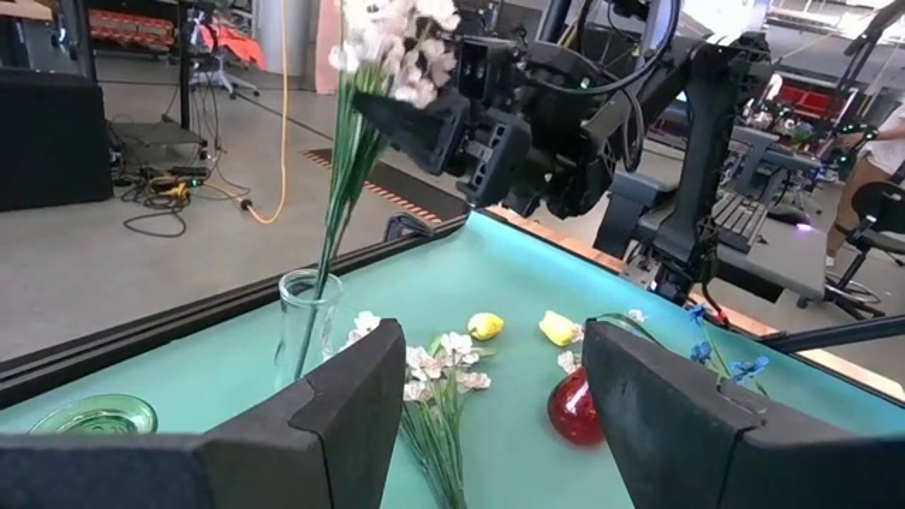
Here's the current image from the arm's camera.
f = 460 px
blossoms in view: yes
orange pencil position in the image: orange pencil not found
